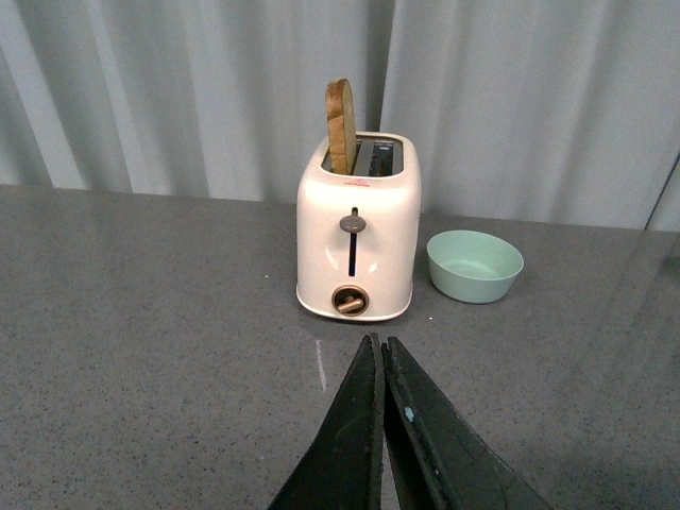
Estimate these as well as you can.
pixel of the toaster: (x=356, y=244)
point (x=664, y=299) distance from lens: 546 mm
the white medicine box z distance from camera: not found
